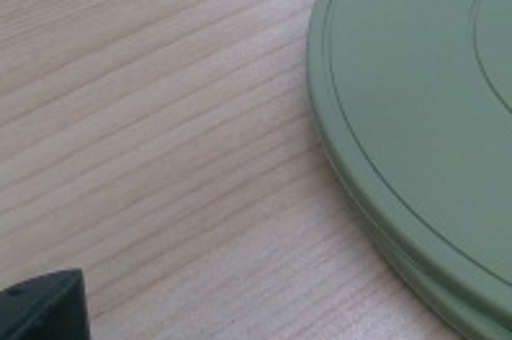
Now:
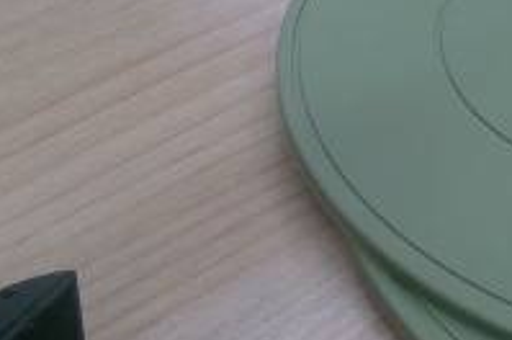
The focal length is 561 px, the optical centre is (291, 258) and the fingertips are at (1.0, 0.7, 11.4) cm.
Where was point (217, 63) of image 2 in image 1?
[218, 29]
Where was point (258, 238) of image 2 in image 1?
[265, 195]
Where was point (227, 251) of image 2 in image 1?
[235, 208]
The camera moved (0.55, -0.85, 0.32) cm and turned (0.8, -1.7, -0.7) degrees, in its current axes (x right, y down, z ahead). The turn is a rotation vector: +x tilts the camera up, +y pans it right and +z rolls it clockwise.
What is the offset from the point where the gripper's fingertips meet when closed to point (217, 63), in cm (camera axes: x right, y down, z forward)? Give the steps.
In image 1: (218, 29)
Lens distortion: small
Corrected for the turn = (218, 29) rotated by (-0.8, 1.7, 0.7) degrees = (238, 38)
Disparity in y = 38 - 63 = -25 px
Pixels from centre = 38 - 258 = -220 px
Depth = (focal length * move down - pixels from centre * move ahead) / disparity = (561 * (-0.85) - (-220) * 0.32) / (-25) = (-476.85 - (-70.4)) / (-25) = -406.45 / (-25) = 16.3 cm
Right of the camera = (x - centre x) * depth / focal length = (217 - 291) * 16.3 / 561 = -2.2 cm
Down from the camera = (y - centre y) * depth / focal length = (63 - 258) * 16.3 / 561 = -5.7 cm
From the fingertips = (right, down, depth) - fingertips = (-2.2, -5.7, 16.3) - (1.0, 0.7, 11.4) = (-3.2, -6.4, 4.9) cm
Between the fingers? no
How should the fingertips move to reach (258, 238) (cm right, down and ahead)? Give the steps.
In image 1: (265, 195)
Lens distortion: small
Corrected for the turn = (265, 195) rotated by (-0.8, 1.7, 0.7) degrees = (282, 203)
Disparity in y = 203 - 238 = -35 px
Pixels from centre = 203 - 258 = -55 px
Depth = (focal length * move down - pixels from centre * move ahead) / disparity = (561 * (-0.85) - (-55) * 0.32) / (-35) = (-476.85 - (-17.6)) / (-35) = -459.25 / (-35) = 13.1 cm
Right of the camera = (x - centre x) * depth / focal length = (258 - 291) * 13.1 / 561 = -0.8 cm
Down from the camera = (y - centre y) * depth / focal length = (238 - 258) * 13.1 / 561 = -0.5 cm
From the fingertips = (right, down, depth) - fingertips = (-0.8, -0.5, 13.1) - (1.0, 0.7, 11.4) = (-1.8, -1.2, 1.7) cm
Between the fingers? no
